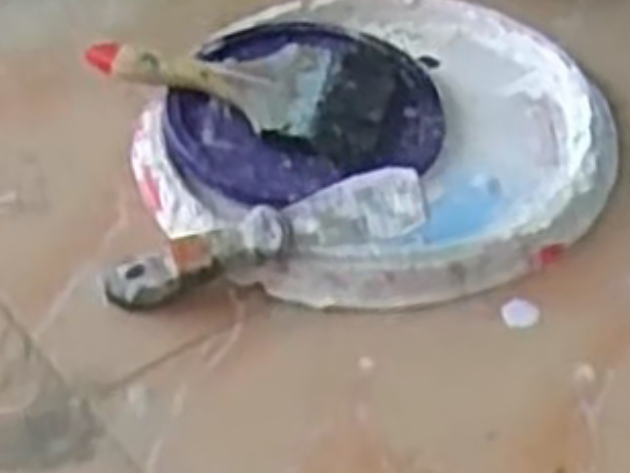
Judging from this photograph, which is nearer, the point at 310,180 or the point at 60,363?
the point at 60,363

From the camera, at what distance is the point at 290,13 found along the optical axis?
105.9 centimetres

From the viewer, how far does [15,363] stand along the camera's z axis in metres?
0.840

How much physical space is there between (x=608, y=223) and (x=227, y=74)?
270 millimetres

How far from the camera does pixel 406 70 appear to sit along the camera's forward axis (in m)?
0.998

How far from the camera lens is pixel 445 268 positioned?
855 mm

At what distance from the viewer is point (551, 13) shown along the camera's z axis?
1.077 metres

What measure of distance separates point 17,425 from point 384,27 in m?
0.406

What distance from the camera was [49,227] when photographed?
926 mm

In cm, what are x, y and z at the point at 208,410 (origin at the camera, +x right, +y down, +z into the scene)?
(-5.8, 9.6, 81.0)

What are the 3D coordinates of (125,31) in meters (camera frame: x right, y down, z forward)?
(-0.135, -0.147, 1.057)

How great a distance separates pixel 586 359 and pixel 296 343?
0.166 metres

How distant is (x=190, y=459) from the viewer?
784mm

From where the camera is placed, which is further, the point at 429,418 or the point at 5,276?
the point at 5,276

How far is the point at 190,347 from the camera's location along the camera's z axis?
0.843m

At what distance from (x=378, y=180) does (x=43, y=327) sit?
0.698ft

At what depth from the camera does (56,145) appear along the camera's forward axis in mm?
979

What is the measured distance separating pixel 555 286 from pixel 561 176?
0.083 m

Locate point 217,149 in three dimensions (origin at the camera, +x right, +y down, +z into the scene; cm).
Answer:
(-6.2, -5.5, 93.9)

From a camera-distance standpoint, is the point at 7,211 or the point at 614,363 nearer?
the point at 614,363

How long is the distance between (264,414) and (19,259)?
201mm
